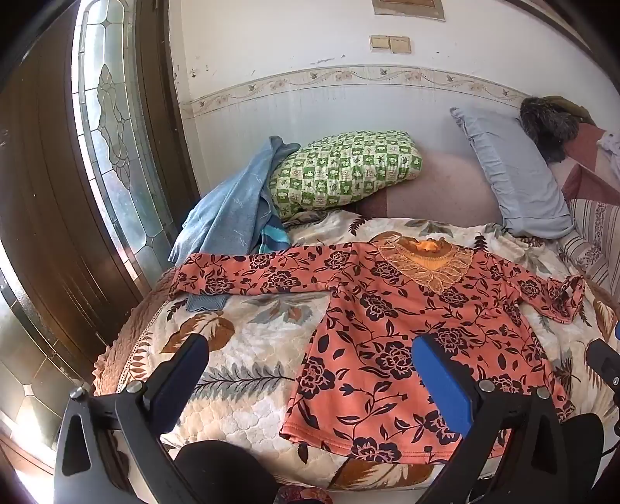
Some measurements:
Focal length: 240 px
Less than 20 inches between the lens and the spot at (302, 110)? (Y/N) N
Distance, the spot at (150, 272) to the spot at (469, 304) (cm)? That's roughly 118.1 centimeters.
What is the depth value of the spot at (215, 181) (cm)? It's 123.0 centimeters away.
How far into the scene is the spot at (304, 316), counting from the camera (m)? That's 0.448 meters.
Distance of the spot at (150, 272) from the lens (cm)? The depth is 91.7 centimeters.
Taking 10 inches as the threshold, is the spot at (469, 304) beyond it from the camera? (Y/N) Y
